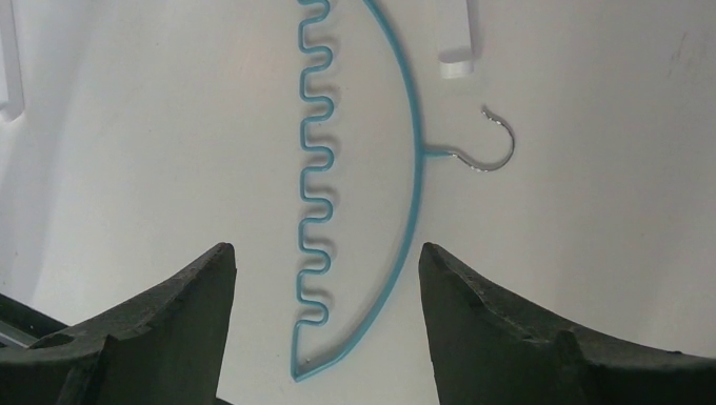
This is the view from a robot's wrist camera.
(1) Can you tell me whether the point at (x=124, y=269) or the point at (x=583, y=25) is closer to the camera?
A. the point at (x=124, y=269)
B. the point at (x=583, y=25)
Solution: B
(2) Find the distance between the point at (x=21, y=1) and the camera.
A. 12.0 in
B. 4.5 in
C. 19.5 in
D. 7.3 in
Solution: C
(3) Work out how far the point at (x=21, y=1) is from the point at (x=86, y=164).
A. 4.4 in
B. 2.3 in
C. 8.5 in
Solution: C
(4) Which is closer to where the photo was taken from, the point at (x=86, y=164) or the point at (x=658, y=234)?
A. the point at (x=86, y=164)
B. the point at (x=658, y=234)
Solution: B
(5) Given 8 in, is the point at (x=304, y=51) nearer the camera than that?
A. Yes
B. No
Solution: B
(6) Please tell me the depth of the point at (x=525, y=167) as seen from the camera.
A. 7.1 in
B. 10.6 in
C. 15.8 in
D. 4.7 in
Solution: C
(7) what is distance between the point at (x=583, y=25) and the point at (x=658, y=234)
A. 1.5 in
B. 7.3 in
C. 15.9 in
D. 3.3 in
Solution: B
